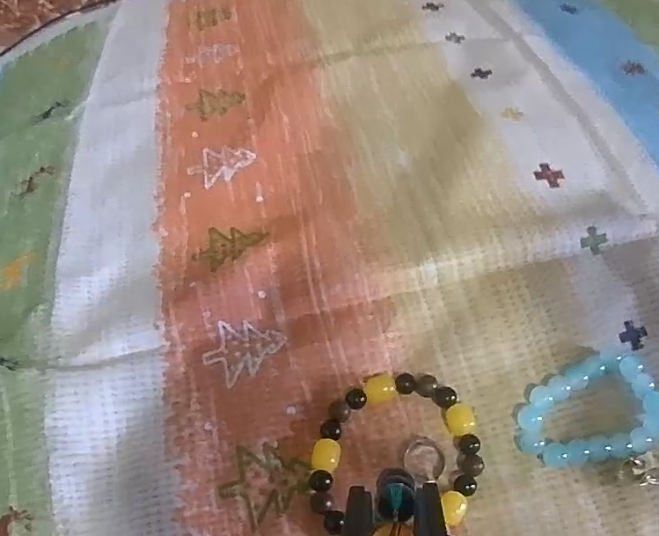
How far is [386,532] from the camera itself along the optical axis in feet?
0.372

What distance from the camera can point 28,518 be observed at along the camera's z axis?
8.16 inches

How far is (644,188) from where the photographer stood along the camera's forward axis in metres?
0.297

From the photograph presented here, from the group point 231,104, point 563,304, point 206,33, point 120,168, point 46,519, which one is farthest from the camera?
point 206,33

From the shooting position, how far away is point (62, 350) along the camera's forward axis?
25.9 centimetres

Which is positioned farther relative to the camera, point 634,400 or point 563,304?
point 563,304

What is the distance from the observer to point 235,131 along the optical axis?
35.1cm

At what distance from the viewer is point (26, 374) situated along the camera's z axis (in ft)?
0.822

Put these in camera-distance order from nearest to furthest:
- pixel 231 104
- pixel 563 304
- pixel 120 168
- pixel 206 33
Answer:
pixel 563 304 < pixel 120 168 < pixel 231 104 < pixel 206 33

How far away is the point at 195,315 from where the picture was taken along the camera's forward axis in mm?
268

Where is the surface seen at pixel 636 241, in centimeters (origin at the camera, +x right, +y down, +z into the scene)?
(16.9, -2.1, 26.8)

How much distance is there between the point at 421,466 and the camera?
215 mm

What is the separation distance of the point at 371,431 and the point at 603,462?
0.348 feet

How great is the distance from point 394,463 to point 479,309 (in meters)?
0.087

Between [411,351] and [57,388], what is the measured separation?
0.178 m

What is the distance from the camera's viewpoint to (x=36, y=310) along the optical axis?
0.277 m

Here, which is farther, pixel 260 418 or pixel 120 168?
pixel 120 168

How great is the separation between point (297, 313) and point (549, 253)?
0.134m

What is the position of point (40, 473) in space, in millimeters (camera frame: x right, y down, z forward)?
(-143, 90, 220)

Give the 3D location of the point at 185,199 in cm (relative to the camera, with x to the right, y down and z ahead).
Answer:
(-8.7, -4.3, 31.7)

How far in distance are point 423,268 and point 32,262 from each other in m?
0.233

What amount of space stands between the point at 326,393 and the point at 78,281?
15.9 centimetres
